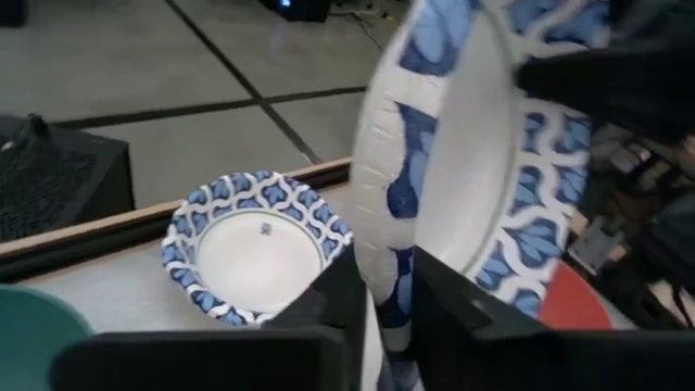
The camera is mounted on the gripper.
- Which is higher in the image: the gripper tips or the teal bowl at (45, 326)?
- The gripper tips.
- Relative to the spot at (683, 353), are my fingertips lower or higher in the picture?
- Higher.
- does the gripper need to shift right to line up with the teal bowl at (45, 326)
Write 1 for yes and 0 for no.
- 0
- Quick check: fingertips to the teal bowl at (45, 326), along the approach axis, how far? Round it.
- 10cm.
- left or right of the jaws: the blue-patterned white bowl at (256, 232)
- Left.
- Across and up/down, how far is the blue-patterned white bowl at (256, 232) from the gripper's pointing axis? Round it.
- Left by 12cm, then down by 13cm.
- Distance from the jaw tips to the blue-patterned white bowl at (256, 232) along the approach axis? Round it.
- 28cm.
